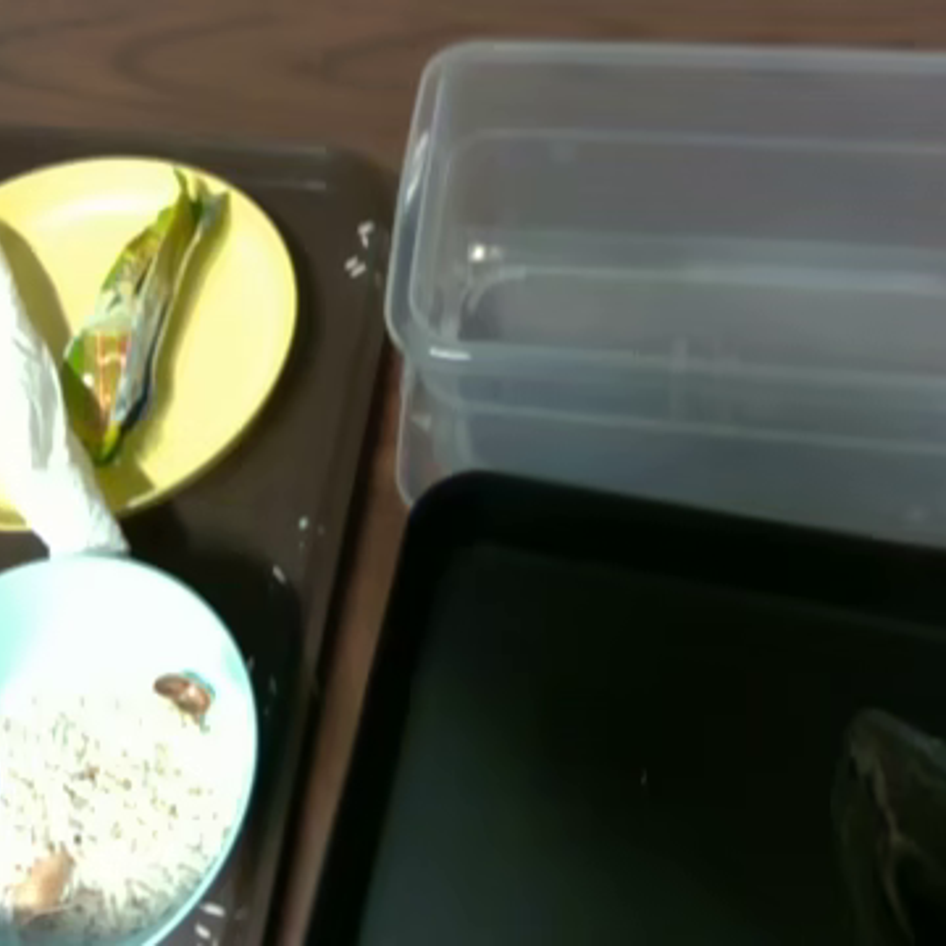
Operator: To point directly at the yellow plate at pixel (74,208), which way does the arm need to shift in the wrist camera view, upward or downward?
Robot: The gripper should go up.
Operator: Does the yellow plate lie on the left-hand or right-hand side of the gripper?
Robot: Going by the photo, left.
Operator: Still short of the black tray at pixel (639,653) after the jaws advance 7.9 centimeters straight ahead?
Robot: Yes.
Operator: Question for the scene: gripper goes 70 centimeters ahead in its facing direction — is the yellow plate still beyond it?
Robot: No.
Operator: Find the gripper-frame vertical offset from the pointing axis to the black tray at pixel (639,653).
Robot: You'd move 10.6 centimeters down.
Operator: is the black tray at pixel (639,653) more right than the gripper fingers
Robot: Yes.
